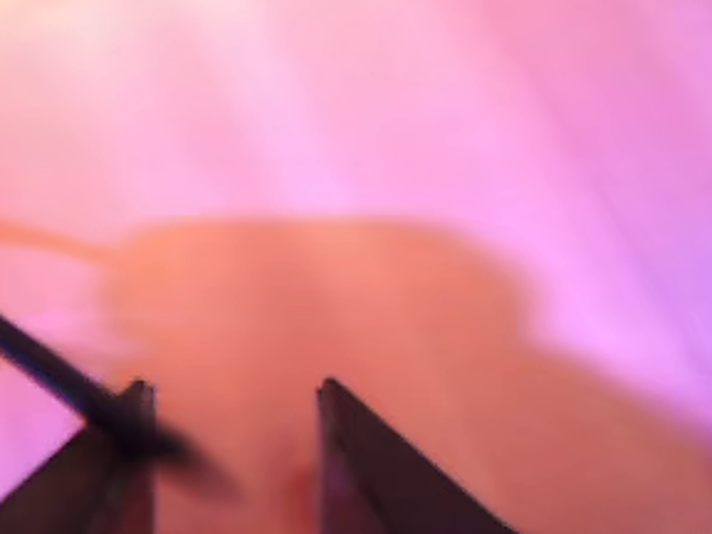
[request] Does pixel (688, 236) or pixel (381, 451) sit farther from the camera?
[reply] Pixel (688, 236).
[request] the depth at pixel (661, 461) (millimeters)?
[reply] 242 millimetres.
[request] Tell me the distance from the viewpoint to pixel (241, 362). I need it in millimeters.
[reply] 251 millimetres.
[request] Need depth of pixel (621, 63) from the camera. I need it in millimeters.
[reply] 262 millimetres.
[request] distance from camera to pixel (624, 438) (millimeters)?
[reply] 243 millimetres.
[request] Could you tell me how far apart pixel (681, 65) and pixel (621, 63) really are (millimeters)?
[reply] 13 millimetres.
